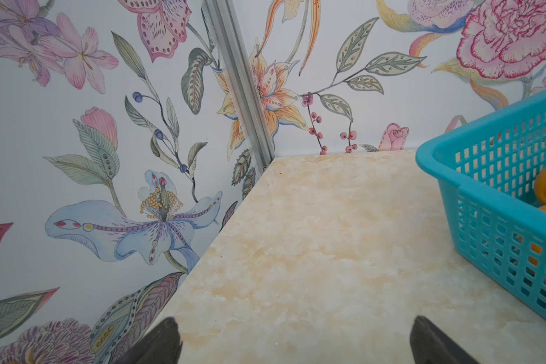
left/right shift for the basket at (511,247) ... Right 0.152 m.
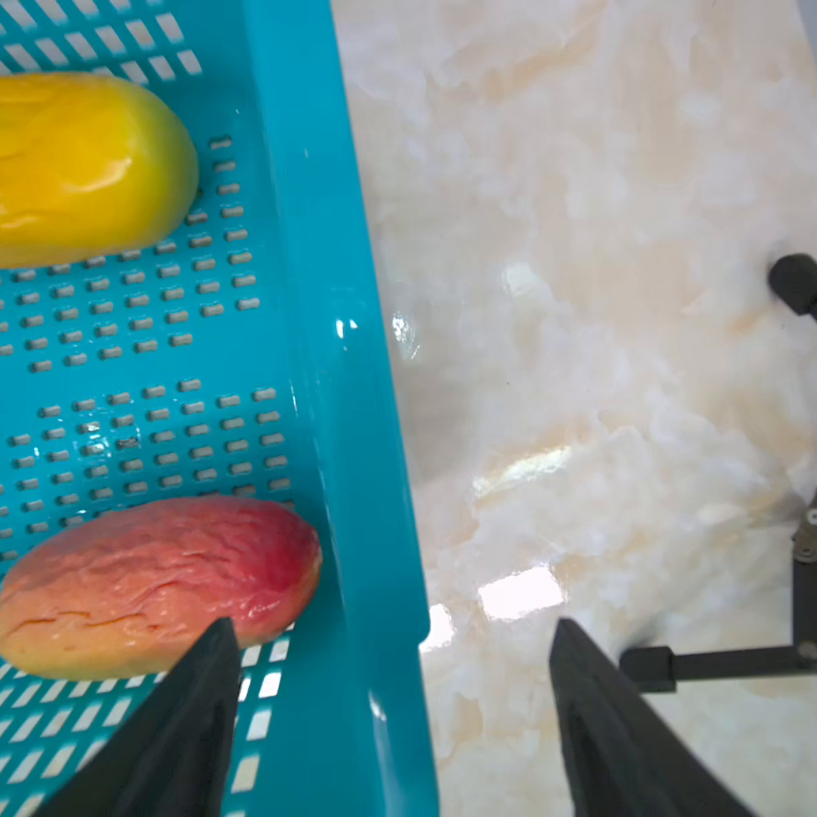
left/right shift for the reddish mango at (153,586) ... Left 0.079 m.
